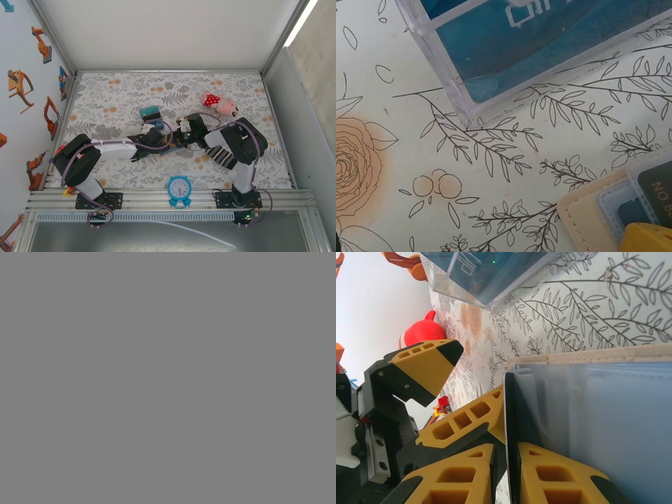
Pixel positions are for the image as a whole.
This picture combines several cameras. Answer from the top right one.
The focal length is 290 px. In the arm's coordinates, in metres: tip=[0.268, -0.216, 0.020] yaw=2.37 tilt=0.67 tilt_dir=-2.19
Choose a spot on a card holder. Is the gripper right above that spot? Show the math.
Card holder: pixel (585, 209)
Going straight down, the gripper lands at: (484, 234)
Error right in the image ≈ 0.036 m
Error up in the image ≈ 0.009 m
Image right, in the arm's axes = (cos(yaw), sin(yaw)) = (cos(2.37), sin(2.37)) = (-0.717, 0.697)
Image up, in the arm's axes = (-sin(yaw), cos(yaw)) = (-0.697, -0.717)
Move = error right × image right + error up × image up = 0.036 × (-0.717, 0.697) + 0.009 × (-0.697, -0.717) = (-0.032, 0.019) m
Target = tip + move = (0.268, -0.216) + (-0.032, 0.019) = (0.236, -0.197) m
Distance to move = √((-0.032)² + 0.019²) = 0.037 m
Lined up (within 0.02 m)? 0.037 ≥ 0.02, so no
